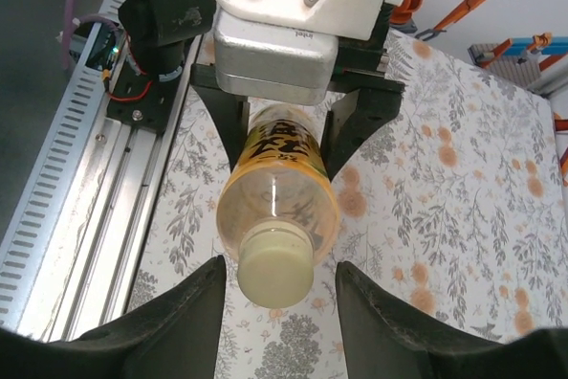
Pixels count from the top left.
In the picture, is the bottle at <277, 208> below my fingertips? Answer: no
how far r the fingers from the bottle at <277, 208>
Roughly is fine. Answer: 32 mm
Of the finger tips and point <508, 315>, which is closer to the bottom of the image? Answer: point <508, 315>
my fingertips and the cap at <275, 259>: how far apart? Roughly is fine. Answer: 10 mm
